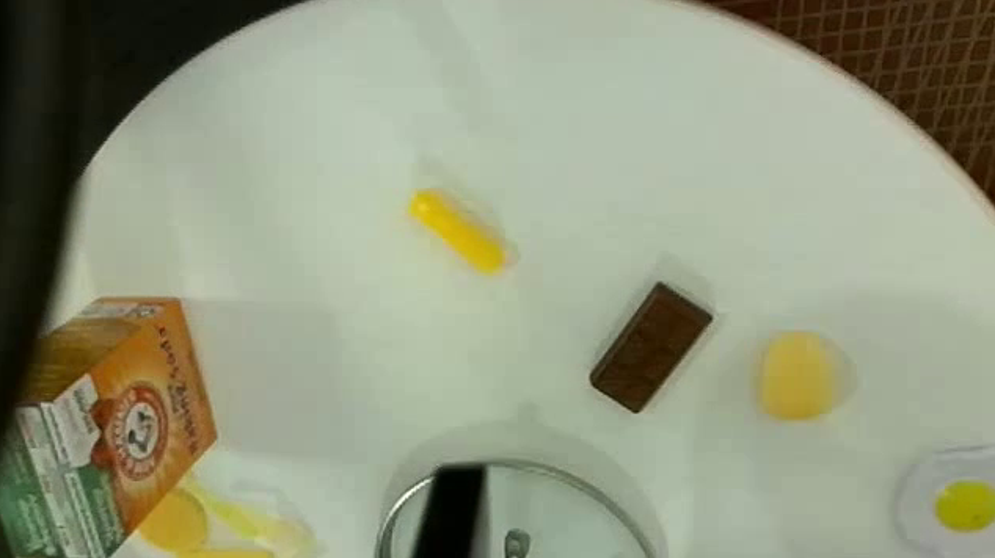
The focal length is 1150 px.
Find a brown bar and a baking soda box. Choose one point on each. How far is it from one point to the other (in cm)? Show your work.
Brown bar: pixel (669, 323), depth ~ 57.4 cm
Baking soda box: pixel (110, 428), depth ~ 56.2 cm
Difference in the image plane ~ 27.8 cm
Depth difference = 57.4 - 56.2 = 1.2 cm
Straight-line distance = sqrt(difference in the image plane**2 + depth difference**2) = sqrt(27.8**2 + 1.2**2) = 27.8 cm
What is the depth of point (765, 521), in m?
0.620
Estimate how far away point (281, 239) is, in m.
0.594
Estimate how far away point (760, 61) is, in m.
0.518
